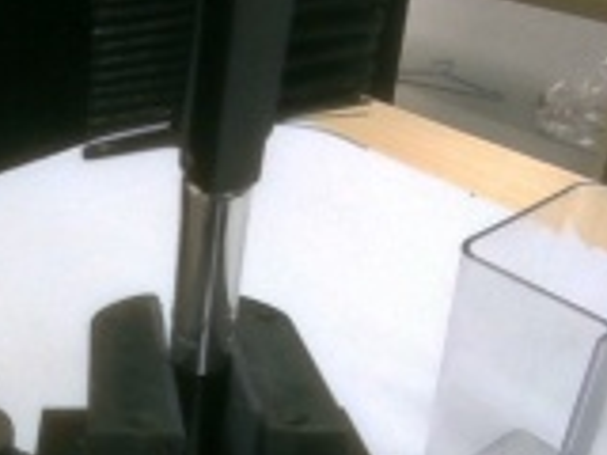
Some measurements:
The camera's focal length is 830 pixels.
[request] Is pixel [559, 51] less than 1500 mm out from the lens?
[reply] No.
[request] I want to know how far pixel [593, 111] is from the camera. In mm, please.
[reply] It's 2106 mm away.
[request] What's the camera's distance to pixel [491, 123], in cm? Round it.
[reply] It's 209 cm away.
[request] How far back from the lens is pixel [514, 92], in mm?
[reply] Estimated at 2221 mm.
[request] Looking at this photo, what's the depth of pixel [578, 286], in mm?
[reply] About 277 mm from the camera.
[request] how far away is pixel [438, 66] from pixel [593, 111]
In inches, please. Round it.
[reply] I'd say 16 in.
